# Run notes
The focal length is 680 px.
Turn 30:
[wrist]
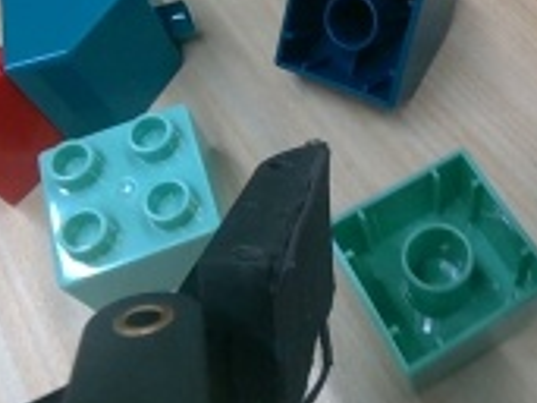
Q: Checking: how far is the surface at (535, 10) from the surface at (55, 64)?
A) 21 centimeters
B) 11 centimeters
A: B
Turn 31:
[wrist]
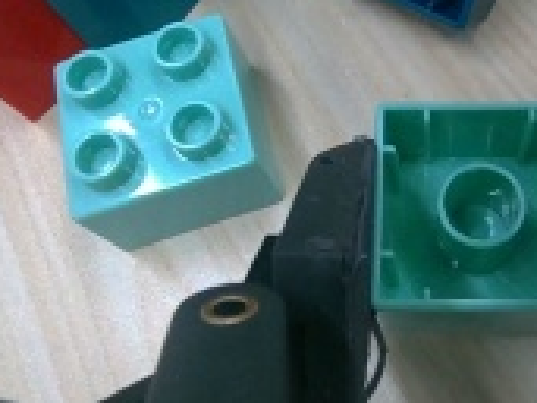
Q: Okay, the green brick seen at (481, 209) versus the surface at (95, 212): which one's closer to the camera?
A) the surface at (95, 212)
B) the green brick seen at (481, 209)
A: B
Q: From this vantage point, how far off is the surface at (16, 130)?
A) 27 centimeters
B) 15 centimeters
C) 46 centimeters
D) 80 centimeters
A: B
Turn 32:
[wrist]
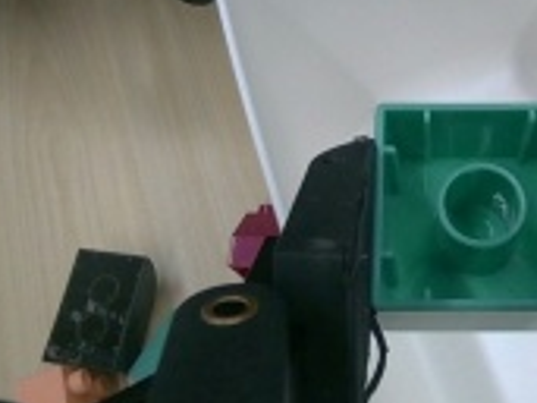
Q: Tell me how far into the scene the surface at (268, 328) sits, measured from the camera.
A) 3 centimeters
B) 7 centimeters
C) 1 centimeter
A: B
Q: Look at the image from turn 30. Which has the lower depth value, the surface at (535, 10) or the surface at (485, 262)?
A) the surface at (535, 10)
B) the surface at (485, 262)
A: B
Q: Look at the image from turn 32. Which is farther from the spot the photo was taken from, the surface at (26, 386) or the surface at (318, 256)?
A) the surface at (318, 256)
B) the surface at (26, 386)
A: B
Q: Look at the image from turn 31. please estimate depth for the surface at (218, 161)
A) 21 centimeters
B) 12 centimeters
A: B
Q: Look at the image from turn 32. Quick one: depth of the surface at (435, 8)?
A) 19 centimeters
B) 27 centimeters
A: B
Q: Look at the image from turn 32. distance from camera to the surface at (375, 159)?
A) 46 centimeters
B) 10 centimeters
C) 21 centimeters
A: B
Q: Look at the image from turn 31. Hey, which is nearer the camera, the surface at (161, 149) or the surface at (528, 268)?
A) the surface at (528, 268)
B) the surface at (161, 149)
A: A
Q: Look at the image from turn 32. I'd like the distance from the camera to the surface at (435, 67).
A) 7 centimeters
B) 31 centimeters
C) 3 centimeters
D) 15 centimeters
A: B
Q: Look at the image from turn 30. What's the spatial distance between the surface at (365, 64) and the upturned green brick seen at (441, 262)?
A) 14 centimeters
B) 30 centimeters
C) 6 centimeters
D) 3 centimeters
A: C
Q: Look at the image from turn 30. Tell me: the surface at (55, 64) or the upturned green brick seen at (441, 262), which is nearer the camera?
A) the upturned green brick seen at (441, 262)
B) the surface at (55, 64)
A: A
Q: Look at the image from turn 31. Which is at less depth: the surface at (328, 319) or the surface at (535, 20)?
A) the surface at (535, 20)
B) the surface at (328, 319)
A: B
